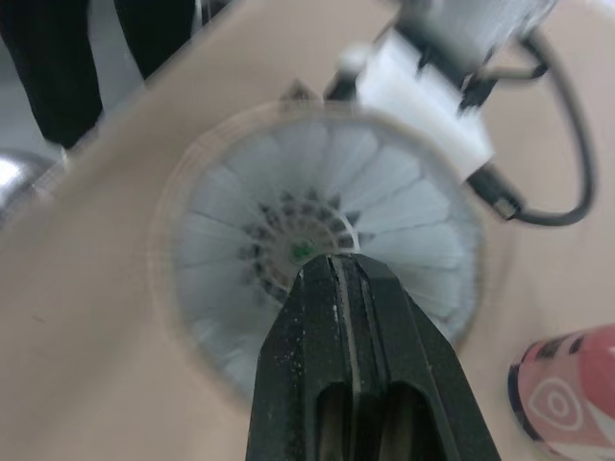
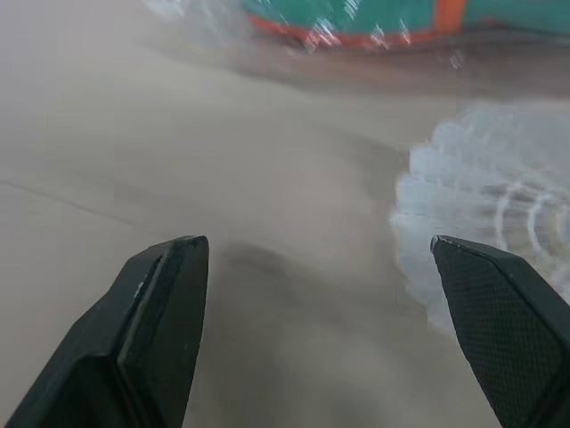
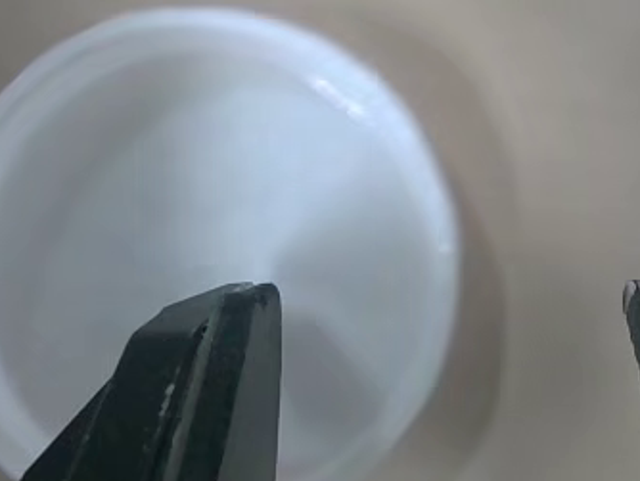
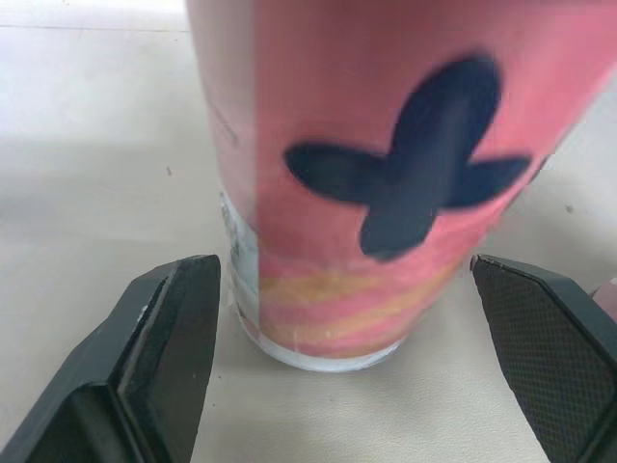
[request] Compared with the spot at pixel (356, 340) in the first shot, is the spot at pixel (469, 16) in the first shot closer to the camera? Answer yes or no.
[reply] no
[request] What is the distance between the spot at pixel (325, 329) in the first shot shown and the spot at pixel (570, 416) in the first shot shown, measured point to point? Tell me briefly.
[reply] Close to 187 mm.
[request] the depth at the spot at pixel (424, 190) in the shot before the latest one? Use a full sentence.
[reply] The camera is 103 mm from the spot at pixel (424, 190) in the shot before the latest one.
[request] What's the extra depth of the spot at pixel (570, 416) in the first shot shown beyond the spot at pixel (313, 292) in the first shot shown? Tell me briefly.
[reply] Around 110 mm, I think.
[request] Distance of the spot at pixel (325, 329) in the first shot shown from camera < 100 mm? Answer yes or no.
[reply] yes
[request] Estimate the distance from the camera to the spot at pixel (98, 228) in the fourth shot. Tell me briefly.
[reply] Depth: 125 mm.
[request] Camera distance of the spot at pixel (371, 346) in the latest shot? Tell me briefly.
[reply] Roughly 96 mm from the viewpoint.
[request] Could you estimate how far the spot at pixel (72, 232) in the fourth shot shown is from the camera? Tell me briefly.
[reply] Around 124 mm.
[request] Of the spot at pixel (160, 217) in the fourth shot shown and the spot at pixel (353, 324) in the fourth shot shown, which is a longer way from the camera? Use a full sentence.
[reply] It would be the spot at pixel (160, 217) in the fourth shot shown.
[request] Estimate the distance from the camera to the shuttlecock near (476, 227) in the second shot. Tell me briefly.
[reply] Approximately 123 mm.
